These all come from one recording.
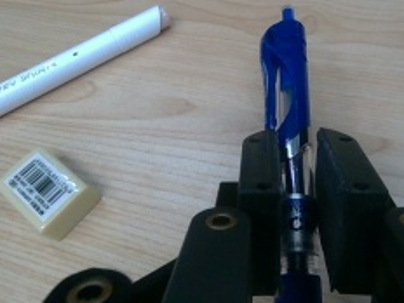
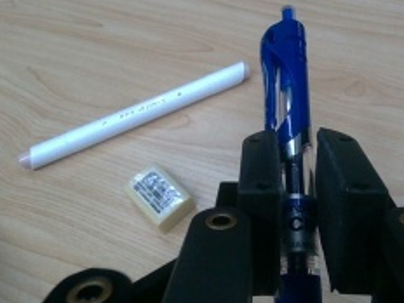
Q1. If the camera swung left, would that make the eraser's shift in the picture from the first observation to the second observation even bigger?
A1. yes

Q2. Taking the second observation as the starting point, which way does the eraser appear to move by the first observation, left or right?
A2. left

